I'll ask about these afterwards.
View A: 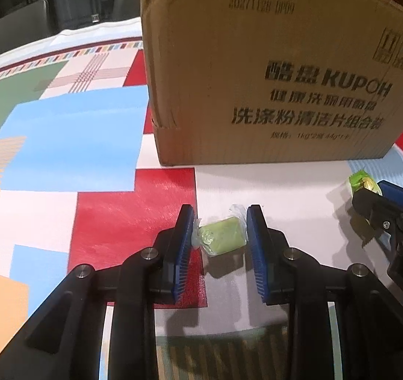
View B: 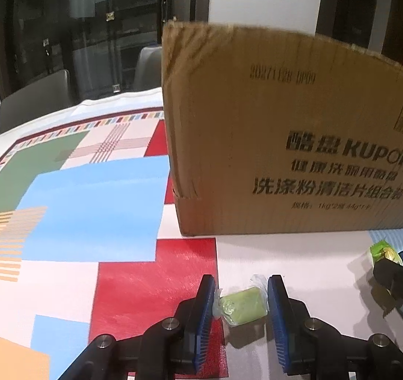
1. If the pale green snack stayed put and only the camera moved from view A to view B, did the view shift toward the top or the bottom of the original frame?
the top
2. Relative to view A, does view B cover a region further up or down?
up
